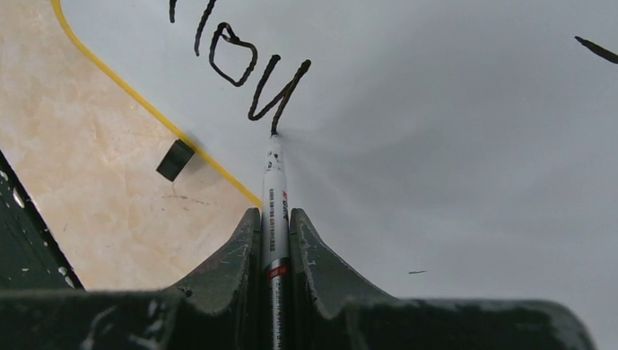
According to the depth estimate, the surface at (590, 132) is 120 mm from the camera.
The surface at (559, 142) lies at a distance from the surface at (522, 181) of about 21 mm.
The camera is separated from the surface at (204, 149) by 231 mm.
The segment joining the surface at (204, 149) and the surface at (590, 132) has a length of 186 mm.
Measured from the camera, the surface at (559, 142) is 127 mm away.
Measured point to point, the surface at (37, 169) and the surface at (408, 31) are 258 mm apart.
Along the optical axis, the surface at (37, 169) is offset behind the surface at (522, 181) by 112 mm.
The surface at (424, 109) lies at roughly 141 mm from the camera.
